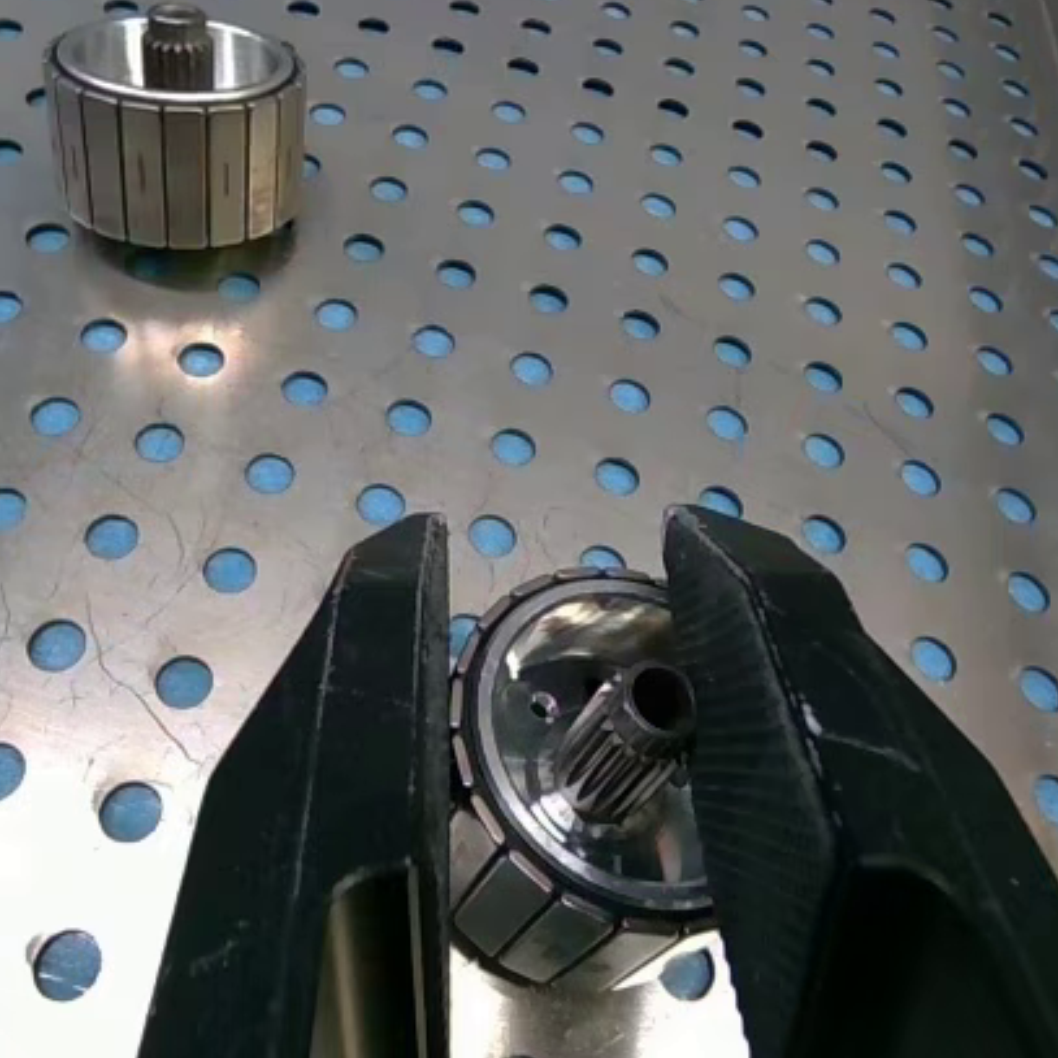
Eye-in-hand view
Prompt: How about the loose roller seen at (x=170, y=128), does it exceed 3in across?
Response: no

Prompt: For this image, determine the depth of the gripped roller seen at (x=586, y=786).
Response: 3.4in

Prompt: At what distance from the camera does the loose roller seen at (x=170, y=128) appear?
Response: 5.5in

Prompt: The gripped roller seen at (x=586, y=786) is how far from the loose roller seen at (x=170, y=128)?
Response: 4.0in

